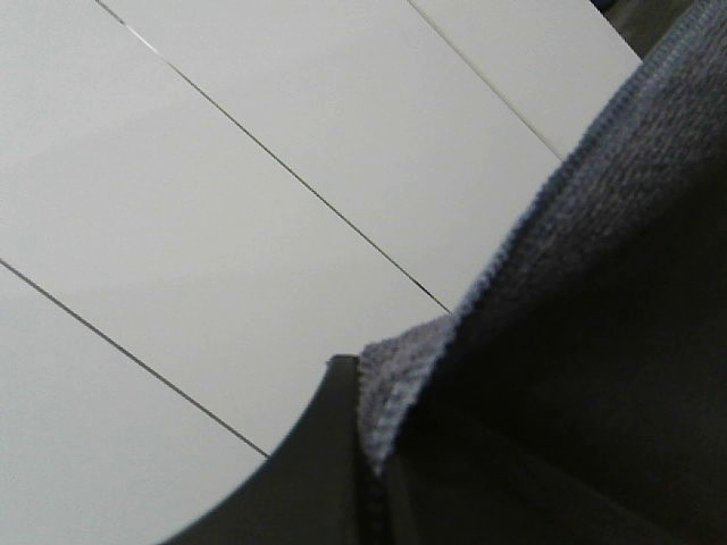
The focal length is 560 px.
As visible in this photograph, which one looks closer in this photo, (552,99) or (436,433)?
(436,433)

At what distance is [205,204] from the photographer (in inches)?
37.75

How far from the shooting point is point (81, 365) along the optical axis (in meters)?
0.882

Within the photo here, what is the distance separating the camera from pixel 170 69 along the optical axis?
3.069 feet

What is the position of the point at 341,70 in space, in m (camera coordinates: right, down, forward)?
(-0.037, -0.329, 1.046)

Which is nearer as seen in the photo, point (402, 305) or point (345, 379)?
point (345, 379)

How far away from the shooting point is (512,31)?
1.165 m

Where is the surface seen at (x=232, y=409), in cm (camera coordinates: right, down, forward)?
(-21.9, 27.4, 95.5)

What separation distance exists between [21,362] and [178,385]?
0.233m

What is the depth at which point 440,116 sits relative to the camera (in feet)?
3.645

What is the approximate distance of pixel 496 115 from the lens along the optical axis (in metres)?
1.152

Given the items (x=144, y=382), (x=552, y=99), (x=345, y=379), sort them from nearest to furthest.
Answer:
1. (x=345, y=379)
2. (x=144, y=382)
3. (x=552, y=99)

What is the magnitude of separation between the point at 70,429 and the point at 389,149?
71.7cm

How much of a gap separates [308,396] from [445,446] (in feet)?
3.132

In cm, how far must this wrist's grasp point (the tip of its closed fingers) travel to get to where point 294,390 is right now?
90.6

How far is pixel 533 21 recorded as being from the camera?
1.181 metres

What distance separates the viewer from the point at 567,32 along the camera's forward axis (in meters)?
1.208

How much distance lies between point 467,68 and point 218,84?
19.42 inches

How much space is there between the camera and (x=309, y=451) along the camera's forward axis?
80 mm

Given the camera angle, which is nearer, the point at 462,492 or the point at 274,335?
the point at 462,492

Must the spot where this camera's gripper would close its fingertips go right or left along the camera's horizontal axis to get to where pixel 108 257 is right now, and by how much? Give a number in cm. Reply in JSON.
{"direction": "left", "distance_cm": 40.4}

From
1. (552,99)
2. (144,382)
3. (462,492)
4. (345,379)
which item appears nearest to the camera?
(462,492)

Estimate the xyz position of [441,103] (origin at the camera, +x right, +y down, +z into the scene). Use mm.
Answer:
(158, -285, 1113)

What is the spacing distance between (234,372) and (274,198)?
31.1cm

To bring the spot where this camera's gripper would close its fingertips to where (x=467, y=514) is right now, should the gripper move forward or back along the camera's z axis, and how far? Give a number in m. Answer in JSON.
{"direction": "back", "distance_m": 0.057}

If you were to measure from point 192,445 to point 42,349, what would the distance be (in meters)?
0.278

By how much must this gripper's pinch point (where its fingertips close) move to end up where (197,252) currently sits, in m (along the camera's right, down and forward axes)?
(-0.278, -0.023, 0.830)
